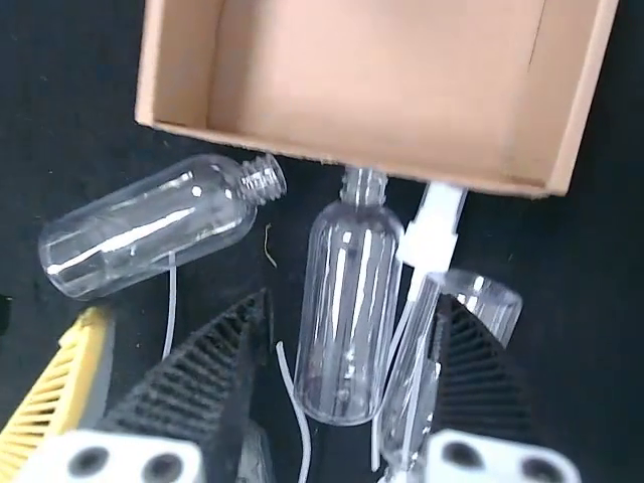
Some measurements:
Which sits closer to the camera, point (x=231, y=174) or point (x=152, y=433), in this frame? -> Point (x=152, y=433)
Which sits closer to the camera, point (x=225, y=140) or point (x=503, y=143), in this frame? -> Point (x=225, y=140)
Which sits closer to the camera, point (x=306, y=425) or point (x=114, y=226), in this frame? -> Point (x=114, y=226)
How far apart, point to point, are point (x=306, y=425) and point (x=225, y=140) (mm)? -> About 158 mm
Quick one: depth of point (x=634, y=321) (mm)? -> About 213 mm
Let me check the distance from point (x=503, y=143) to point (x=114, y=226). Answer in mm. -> About 178 mm
